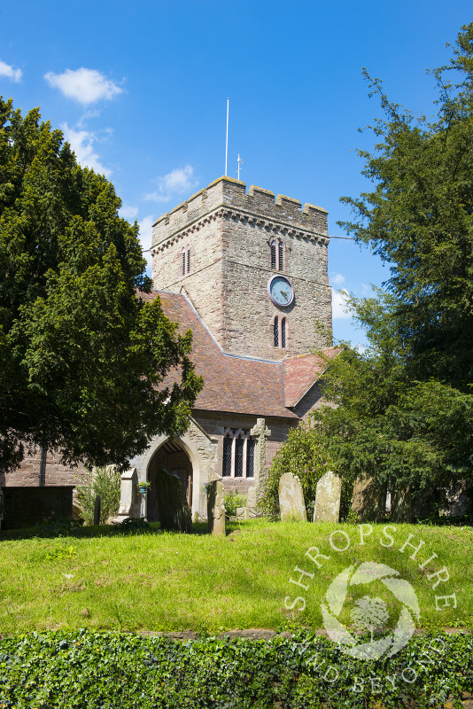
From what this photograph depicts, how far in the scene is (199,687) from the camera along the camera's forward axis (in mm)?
5582

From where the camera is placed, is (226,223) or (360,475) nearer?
(360,475)

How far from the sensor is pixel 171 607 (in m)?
6.94

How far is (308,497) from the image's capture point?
52.2 feet

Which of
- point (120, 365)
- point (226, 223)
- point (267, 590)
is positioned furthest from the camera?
point (226, 223)

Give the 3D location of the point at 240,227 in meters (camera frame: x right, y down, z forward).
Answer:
(0.19, -6.22, 29.31)

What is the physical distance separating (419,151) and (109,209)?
690cm

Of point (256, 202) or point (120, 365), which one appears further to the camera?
point (256, 202)

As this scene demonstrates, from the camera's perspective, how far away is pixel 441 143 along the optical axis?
1337 cm

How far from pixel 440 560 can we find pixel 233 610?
3672mm

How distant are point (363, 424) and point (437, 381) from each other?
2.11 m

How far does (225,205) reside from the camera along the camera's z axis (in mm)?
28750

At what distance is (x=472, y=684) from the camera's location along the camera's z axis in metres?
5.98

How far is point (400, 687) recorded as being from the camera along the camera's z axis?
582cm

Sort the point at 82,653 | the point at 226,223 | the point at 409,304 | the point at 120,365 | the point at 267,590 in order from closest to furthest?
1. the point at 82,653
2. the point at 267,590
3. the point at 120,365
4. the point at 409,304
5. the point at 226,223

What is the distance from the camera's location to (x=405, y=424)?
516 inches

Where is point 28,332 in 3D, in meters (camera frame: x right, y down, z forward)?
(-3.54, -0.37, 10.20)

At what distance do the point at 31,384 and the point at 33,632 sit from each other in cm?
505

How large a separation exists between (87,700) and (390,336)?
11133mm

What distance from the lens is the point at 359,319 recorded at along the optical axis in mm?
16250

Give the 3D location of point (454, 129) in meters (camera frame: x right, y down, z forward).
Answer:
(4.67, -4.80, 12.82)

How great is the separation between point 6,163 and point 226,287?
16405mm

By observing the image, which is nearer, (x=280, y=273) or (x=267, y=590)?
(x=267, y=590)
